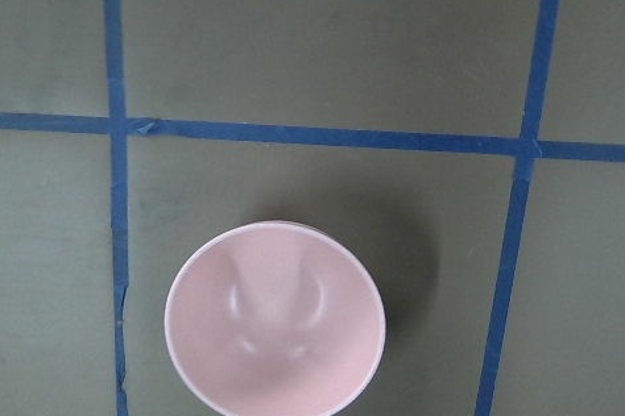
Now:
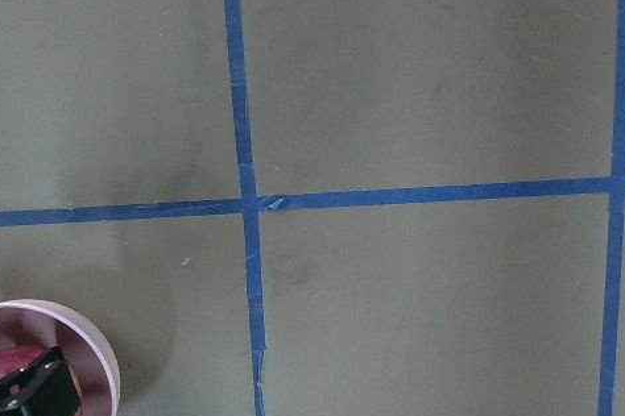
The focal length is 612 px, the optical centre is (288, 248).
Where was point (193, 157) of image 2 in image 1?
[57, 65]
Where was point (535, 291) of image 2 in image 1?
[424, 257]
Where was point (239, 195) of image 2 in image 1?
[107, 113]
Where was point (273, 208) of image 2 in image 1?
[143, 133]
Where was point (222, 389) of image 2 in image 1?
[81, 324]
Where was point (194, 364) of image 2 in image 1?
[52, 294]
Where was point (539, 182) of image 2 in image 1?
[439, 136]
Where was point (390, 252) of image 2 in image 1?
[269, 196]
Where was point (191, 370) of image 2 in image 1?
[49, 300]
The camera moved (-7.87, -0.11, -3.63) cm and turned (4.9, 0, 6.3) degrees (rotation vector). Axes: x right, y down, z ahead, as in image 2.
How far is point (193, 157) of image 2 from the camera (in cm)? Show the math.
Same point in image 1: (57, 65)
Lens distortion: small
Without the rotation = (57, 65) rotated by (-4.9, 0, -6.3) degrees = (46, 146)
Parallax in x = 46 - 193 = -147 px
Pixels from centre = 46 - 288 = -242 px
Depth = (focal length · move right - pixels from centre · move ahead) / parallax = (612 · (-7.87) - (-242) · (-3.63)) / (-147) = (-4816.44 - 878.46) / (-147) = -5694.9 / (-147) = 38.7 cm
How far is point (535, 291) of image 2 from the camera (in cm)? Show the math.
Same point in image 1: (424, 257)
Lens distortion: small
Without the rotation = (424, 257) rotated by (-4.9, 0, -6.3) degrees = (428, 294)
Parallax in x = 428 - 535 = -107 px
Pixels from centre = 428 - 288 = 140 px
Depth = (focal length · move right - pixels from centre · move ahead) / parallax = (612 · (-7.87) - 140 · (-3.63)) / (-107) = (-4816.44 - (-508.2)) / (-107) = -4308.24 / (-107) = 40.3 cm
